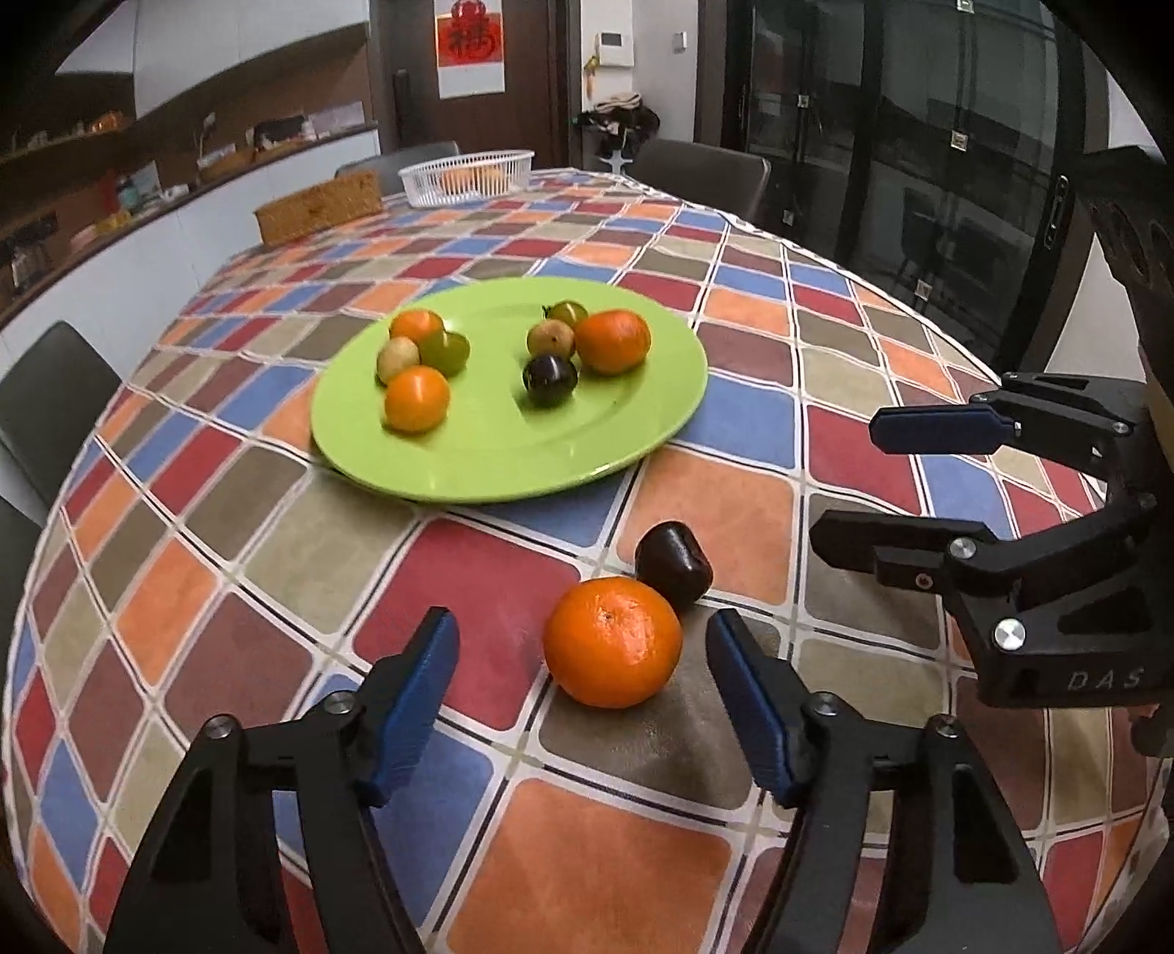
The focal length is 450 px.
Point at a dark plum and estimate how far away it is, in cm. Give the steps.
Location: (673, 563)
Edges: (644, 534), (705, 595)
Size in the image = sqrt((705 - 644)^2 + (595 - 534)^2) = 86 px
Physical size ≈ 3.0 cm
Depth = focal length * physical size / size in the image = 450 * 3.0 / 86 = 15.7 cm
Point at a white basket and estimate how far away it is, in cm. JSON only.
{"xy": [467, 175], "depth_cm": 59.3}
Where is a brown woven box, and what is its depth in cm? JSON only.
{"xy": [318, 211], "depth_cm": 62.2}
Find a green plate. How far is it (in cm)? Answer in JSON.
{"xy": [632, 434], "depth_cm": 19.2}
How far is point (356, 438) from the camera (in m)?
0.20
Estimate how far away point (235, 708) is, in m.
0.12
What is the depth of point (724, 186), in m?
0.57
